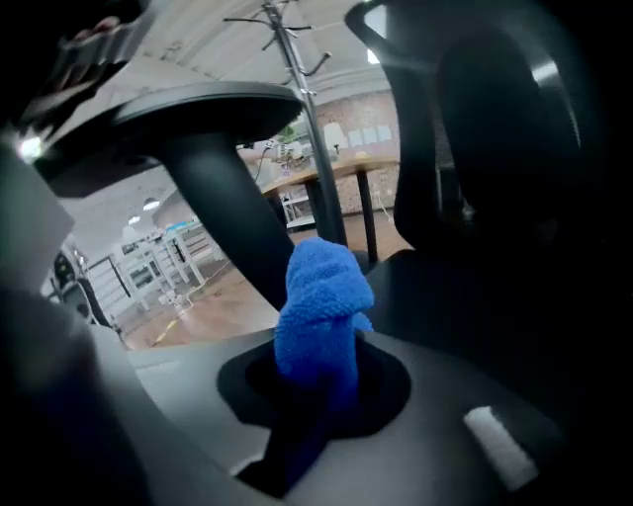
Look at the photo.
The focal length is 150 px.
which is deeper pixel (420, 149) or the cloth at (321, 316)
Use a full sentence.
Between pixel (420, 149) and the cloth at (321, 316), the greater distance from the camera belongs to pixel (420, 149).
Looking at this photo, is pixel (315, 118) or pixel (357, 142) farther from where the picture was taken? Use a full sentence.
Between pixel (315, 118) and pixel (357, 142), the more distant from the lens is pixel (357, 142).
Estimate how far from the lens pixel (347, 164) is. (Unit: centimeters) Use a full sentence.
Relative to the camera, pixel (347, 164) sits at a depth of 54.3 cm.
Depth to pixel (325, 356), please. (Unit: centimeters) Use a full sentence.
Relative to the camera, pixel (325, 356) sits at a depth of 5.5 cm.
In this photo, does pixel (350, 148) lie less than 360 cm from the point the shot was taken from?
Yes
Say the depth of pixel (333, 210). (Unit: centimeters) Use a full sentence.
Relative to the camera, pixel (333, 210) sits at a depth of 48.6 cm.
